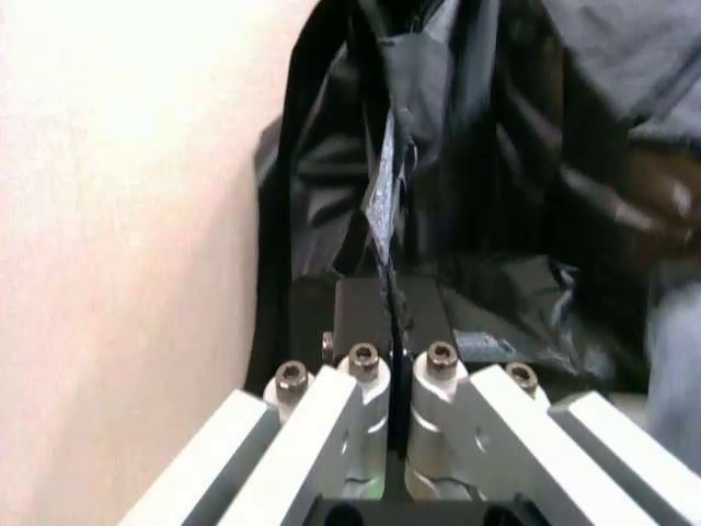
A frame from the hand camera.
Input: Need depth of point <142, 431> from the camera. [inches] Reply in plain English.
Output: From the lens, point <142, 431> is about 11.9 inches away.
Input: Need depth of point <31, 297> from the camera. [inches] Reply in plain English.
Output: From the lens, point <31, 297> is about 9.4 inches away.
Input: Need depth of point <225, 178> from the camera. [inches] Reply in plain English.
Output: From the lens, point <225, 178> is about 11.5 inches away.
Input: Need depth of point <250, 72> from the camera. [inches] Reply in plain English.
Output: From the lens, point <250, 72> is about 11.2 inches away.
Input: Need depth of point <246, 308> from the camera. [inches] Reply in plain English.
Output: From the lens, point <246, 308> is about 13.0 inches away.
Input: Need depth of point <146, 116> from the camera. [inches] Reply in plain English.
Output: From the lens, point <146, 116> is about 10.0 inches away.
